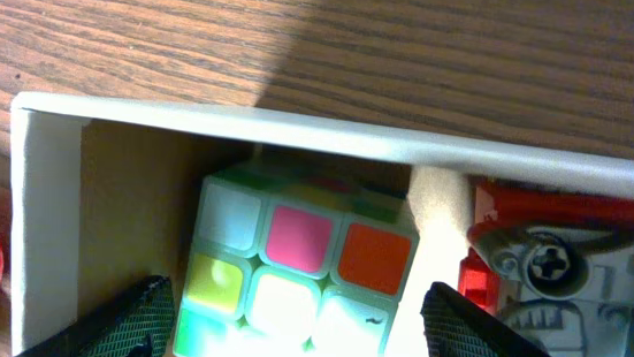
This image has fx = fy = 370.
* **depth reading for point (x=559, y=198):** 96mm
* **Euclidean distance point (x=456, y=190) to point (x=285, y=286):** 78mm
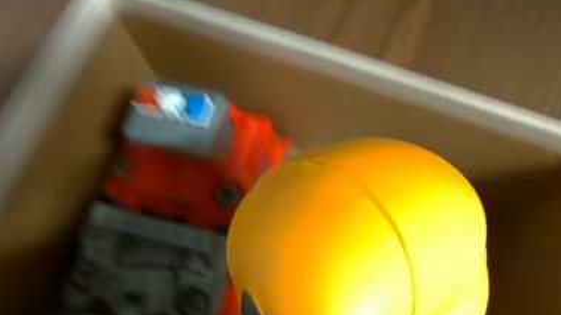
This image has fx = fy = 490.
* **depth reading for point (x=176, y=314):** 175mm
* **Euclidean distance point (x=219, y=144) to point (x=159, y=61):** 54mm
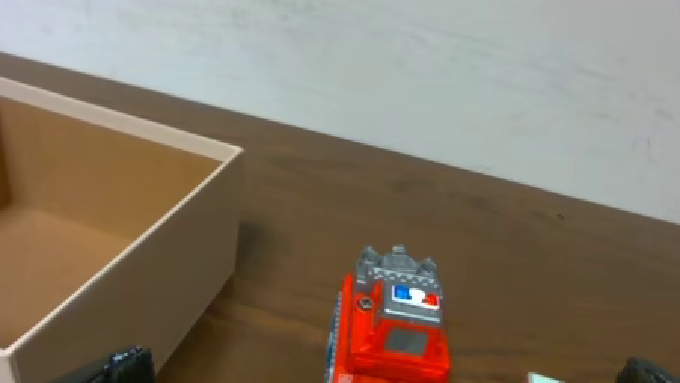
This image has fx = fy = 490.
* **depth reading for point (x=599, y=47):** 514mm
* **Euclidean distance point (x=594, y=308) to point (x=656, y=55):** 295mm
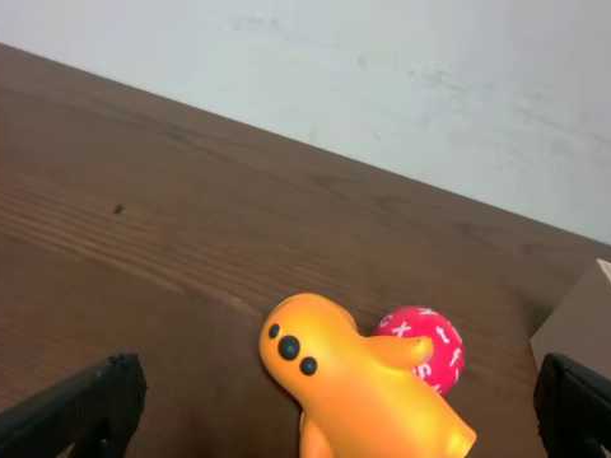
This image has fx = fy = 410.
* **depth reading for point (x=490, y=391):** 314mm
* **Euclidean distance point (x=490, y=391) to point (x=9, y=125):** 521mm
